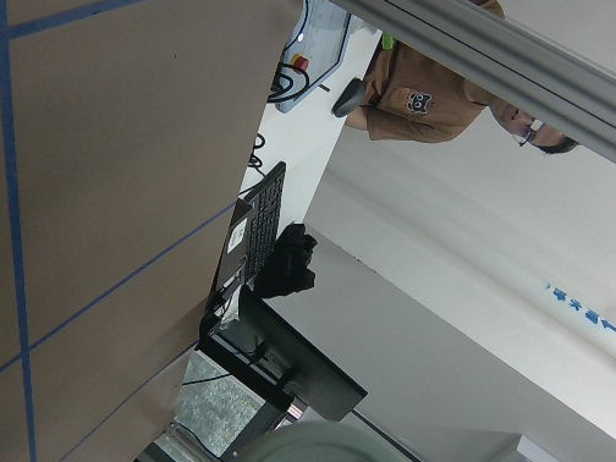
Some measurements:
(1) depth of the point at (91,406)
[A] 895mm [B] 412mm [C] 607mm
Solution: A
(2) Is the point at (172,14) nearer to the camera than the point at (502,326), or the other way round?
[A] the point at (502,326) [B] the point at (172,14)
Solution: B
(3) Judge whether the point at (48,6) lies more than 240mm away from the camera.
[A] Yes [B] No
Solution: A
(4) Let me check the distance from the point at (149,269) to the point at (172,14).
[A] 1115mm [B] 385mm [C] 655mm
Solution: B
